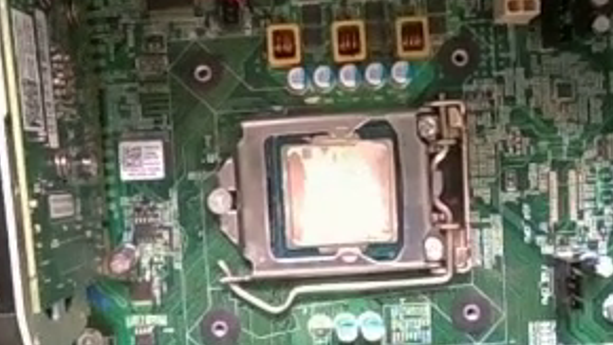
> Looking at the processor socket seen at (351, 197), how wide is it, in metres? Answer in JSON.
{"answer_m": 0.046}
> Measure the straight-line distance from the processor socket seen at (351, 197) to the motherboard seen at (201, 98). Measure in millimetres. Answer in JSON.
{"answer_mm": 53}
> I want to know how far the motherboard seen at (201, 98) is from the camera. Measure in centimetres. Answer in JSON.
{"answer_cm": 24.5}
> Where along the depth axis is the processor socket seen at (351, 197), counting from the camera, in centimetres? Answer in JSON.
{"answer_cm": 24.2}
